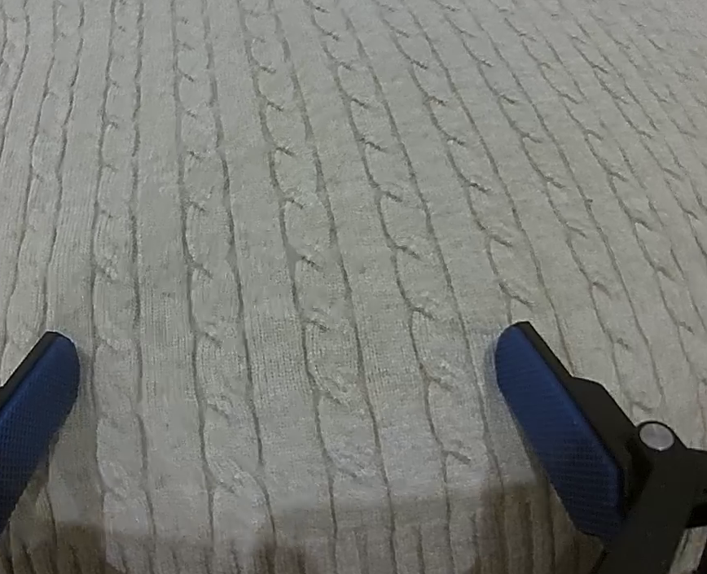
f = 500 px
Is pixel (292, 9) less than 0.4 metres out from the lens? Yes.
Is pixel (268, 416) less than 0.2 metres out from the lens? Yes.
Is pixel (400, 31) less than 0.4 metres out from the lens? Yes.
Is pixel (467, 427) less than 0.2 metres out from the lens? Yes.
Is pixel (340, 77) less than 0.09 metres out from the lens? No.
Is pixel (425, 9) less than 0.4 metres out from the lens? Yes.
